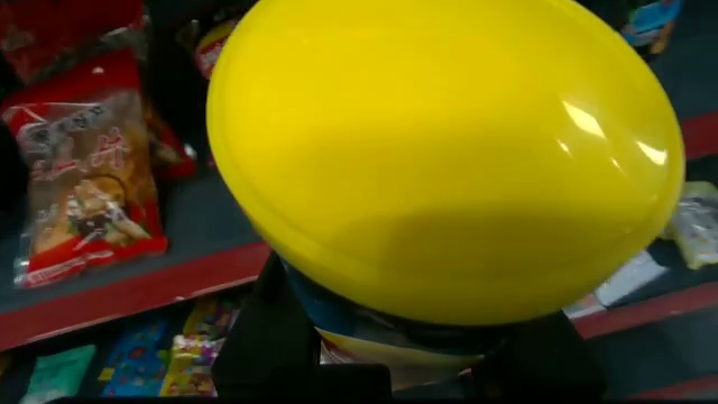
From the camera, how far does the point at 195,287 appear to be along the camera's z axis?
0.37 meters

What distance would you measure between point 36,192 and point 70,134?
0.08m

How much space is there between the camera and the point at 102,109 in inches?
16.84

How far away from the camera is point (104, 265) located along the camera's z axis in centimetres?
39.3

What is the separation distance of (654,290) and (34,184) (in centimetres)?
95.8

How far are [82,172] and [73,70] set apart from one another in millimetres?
157

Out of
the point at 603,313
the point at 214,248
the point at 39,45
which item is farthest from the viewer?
the point at 603,313

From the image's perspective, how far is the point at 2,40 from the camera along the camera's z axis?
47.2 cm

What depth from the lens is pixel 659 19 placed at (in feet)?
1.34

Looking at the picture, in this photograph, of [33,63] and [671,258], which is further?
[671,258]

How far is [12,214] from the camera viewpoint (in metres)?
0.54

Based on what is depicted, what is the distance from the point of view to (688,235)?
69.4cm

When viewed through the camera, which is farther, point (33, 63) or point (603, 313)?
point (603, 313)

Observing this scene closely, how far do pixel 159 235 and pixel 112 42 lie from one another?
0.28m

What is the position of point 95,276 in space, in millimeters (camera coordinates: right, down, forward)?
(-284, 74, 388)

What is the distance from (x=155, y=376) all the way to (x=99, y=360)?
0.17m

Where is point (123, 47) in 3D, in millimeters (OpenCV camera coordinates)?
(-302, -205, 461)

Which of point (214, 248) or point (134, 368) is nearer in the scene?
point (214, 248)

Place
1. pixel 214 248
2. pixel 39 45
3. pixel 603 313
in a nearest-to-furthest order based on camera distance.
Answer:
pixel 214 248, pixel 39 45, pixel 603 313

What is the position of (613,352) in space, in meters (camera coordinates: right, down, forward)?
(0.658, 0.378, 0.941)

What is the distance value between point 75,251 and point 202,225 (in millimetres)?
136

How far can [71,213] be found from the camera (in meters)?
0.39

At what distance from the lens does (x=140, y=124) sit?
1.486 ft
